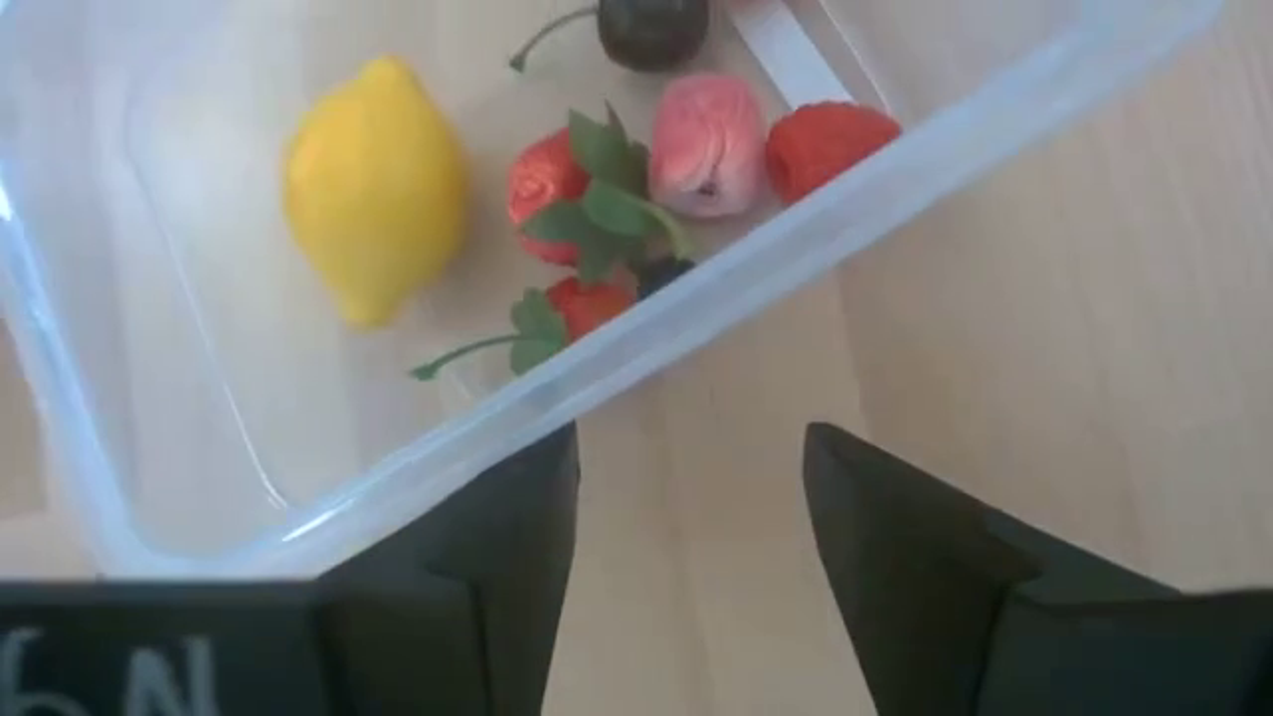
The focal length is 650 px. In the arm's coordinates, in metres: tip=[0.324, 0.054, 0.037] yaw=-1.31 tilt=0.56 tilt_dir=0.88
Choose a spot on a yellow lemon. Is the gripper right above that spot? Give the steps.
Yellow lemon: at (374, 187)
Going straight down, the gripper lands at: (749, 457)
Error right in the image ~ -0.069 m
Error up in the image ~ 0.057 m
Image right, in the arm's axes = (cos(yaw), sin(yaw)) = (cos(-1.31), sin(-1.31)) = (0.258, -0.966)
Image up, in the arm's axes = (-sin(yaw), cos(yaw)) = (0.966, 0.258)
Move = error right * image right + error up * image up = -0.069 * (0.258, -0.966) + 0.057 * (0.966, 0.258) = (0.037, 0.081) m
New position = tip + move = (0.324, 0.054) + (0.037, 0.081) = (0.361, 0.135) m
Distance to move = sqrt(0.037**2 + 0.081**2) = 0.089 m
Lined up (within 0.02 m)? 0.089 >= 0.02, so no
